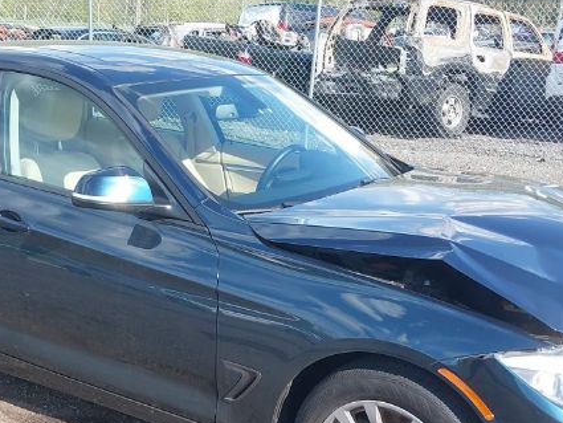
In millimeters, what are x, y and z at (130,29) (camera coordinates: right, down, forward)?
(-2769, -3311, 16462)

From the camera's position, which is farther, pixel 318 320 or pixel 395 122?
pixel 395 122

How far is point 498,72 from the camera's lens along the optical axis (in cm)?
1327

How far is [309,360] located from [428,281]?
0.50 m

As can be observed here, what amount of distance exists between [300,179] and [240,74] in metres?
0.82

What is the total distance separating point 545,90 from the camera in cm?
1283

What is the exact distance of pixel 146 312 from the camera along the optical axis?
3.44m

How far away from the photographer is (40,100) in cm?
395

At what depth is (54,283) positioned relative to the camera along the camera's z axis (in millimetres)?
3654

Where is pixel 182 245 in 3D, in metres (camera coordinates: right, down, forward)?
(-0.38, 0.13, 3.39)

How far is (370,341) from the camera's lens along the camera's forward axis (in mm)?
2988

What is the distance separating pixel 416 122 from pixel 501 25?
92.2 inches

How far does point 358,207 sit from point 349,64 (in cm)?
894

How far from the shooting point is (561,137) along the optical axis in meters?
12.8

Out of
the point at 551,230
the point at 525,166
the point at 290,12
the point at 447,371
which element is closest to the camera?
the point at 447,371

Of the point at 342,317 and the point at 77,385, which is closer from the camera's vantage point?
the point at 342,317

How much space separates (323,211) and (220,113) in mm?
828

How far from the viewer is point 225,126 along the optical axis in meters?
4.04

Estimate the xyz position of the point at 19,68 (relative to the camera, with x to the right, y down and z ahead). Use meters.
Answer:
(-1.19, -0.65, 4.03)

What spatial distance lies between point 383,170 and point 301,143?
43cm

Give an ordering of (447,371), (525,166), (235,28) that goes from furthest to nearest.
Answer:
(235,28) → (525,166) → (447,371)

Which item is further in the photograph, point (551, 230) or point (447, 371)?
point (551, 230)

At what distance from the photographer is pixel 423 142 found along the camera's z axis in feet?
40.5
